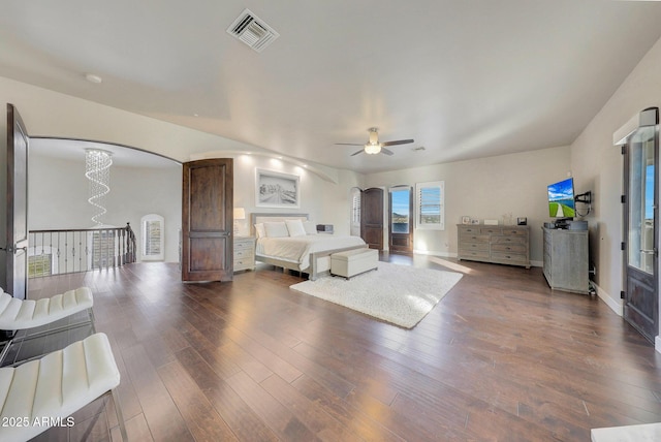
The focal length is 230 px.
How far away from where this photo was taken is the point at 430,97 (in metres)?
3.26

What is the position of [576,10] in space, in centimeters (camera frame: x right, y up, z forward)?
(198, 169, 188)

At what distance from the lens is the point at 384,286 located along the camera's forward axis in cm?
407

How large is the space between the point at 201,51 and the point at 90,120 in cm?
255

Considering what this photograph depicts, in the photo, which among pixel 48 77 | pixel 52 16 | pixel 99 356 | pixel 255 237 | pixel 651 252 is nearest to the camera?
pixel 99 356

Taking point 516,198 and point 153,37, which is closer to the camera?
point 153,37

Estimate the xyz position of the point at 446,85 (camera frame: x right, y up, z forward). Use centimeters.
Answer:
(147, 172, 294)

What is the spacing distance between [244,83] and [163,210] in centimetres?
751

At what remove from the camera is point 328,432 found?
1.36 meters

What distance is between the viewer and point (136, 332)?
2.55 meters

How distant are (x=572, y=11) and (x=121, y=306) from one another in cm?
583

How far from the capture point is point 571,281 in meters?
3.81

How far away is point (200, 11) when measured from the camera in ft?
6.27

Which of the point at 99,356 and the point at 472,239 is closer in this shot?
the point at 99,356

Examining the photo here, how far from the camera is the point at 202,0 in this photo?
1812mm

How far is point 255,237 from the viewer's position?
5578 millimetres

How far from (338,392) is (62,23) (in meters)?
3.81

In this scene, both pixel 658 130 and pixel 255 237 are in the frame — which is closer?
pixel 658 130

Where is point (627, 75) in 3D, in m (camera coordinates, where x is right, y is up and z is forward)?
(3.51, 1.72, 2.75)

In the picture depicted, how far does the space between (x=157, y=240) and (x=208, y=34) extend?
8.54m

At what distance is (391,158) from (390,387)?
5921mm

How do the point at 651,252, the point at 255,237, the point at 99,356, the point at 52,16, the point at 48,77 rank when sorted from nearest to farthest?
the point at 99,356 < the point at 52,16 < the point at 651,252 < the point at 48,77 < the point at 255,237

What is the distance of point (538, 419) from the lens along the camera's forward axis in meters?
1.45
